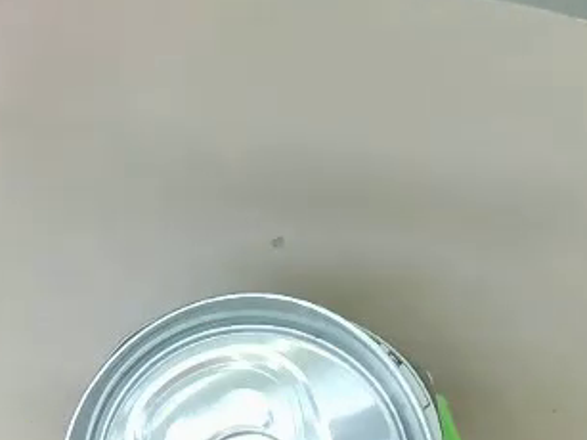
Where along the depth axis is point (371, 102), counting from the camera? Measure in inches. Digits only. 9.2
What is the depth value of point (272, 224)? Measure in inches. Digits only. 9.0
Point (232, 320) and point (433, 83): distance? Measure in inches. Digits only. 6.0
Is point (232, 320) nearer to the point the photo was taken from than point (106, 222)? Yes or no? Yes.
